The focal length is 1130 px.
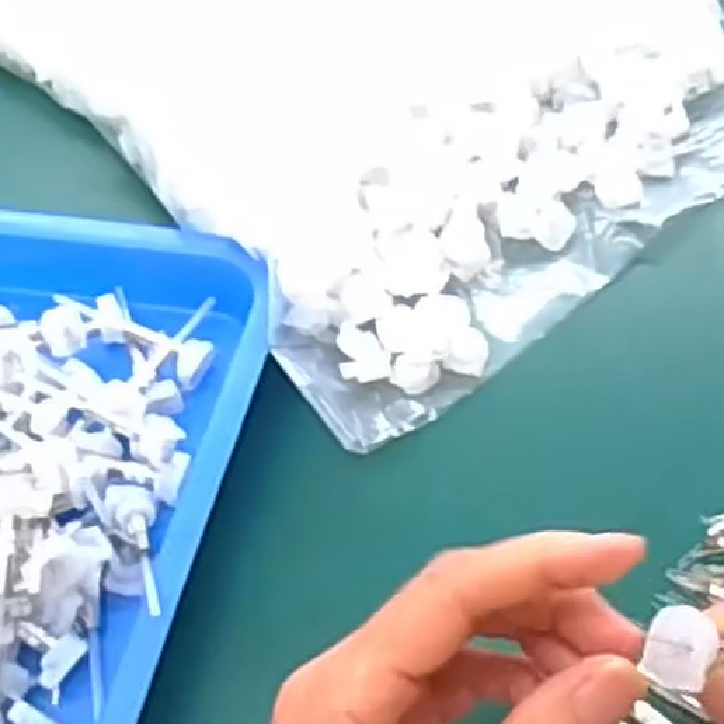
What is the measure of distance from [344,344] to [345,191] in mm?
74

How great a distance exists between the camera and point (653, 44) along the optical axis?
0.519 meters

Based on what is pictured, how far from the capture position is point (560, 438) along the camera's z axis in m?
0.446

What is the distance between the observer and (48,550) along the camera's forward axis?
0.384m

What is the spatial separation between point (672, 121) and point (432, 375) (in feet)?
0.548

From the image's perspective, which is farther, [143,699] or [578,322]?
[578,322]

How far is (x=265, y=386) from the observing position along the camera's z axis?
419 mm

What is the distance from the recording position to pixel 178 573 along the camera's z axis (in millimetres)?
380

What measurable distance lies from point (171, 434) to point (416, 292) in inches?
4.36

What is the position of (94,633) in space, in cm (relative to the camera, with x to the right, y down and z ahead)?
(-8.9, 9.2, 39.6)

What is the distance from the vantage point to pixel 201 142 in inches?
18.86

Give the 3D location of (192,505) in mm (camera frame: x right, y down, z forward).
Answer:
(-57, 49, 396)

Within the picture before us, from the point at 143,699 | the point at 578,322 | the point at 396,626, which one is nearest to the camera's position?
the point at 396,626

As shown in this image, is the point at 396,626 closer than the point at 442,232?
Yes

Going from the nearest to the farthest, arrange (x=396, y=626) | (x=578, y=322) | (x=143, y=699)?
(x=396, y=626) < (x=143, y=699) < (x=578, y=322)

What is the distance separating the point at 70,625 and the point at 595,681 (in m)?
0.204

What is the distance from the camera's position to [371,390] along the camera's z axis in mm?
439

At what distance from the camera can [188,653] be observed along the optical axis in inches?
15.21

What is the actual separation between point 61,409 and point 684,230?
26.3 centimetres

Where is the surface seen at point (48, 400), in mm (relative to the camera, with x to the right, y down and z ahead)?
(-116, 14, 438)

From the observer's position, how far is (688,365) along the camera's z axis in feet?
1.477

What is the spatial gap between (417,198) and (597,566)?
0.253 m
